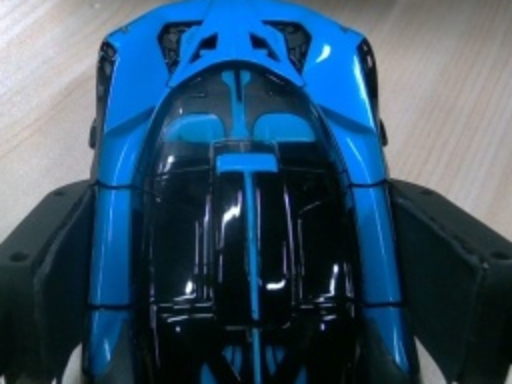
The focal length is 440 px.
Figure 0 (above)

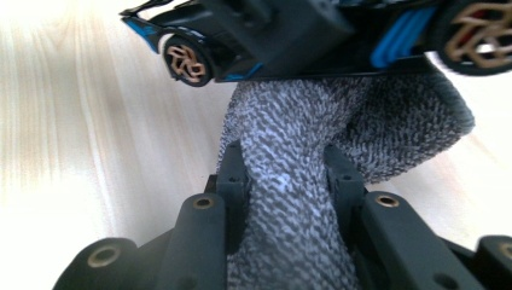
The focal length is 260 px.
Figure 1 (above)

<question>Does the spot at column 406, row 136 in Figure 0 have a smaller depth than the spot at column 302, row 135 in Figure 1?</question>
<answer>no</answer>
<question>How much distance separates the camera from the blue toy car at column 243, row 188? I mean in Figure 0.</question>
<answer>7.6 centimetres</answer>
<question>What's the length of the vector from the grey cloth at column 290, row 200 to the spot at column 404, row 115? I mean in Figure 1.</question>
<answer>5.7 centimetres</answer>
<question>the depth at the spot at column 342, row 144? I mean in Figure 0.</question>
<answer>8.9 centimetres</answer>
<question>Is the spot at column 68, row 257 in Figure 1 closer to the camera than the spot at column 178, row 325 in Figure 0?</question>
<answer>no</answer>
